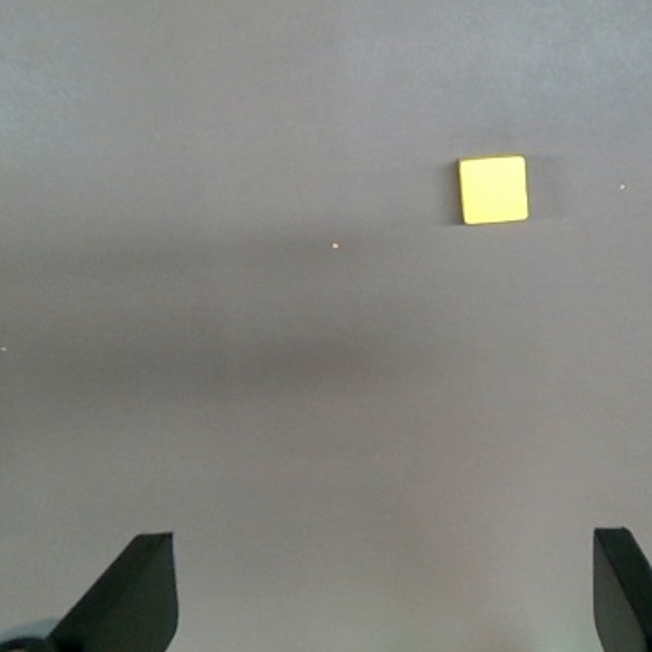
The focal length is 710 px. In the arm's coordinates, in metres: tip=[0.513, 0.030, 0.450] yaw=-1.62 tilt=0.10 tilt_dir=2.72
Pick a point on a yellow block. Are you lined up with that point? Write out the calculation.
Yellow block: pixel (491, 180)
Going straight down, the gripper lands at: (433, 245)
Error right in the image ≈ 0.047 m
Error up in the image ≈ 0.057 m
Image right, in the arm's axes = (cos(yaw), sin(yaw)) = (cos(-1.62), sin(-1.62)) = (-0.049, -0.999)
Image up, in the arm's axes = (-sin(yaw), cos(yaw)) = (0.999, -0.049)
Move = error right × image right + error up × image up = 0.047 × (-0.049, -0.999) + 0.057 × (0.999, -0.049) = (0.055, -0.050) m
New position = tip + move = (0.513, 0.030) + (0.055, -0.050) = (0.568, -0.020) m
Distance to move = √(0.055² + (-0.050)²) = 0.074 m
Lined up (within 0.02 m)? 0.074 ≥ 0.02, so no
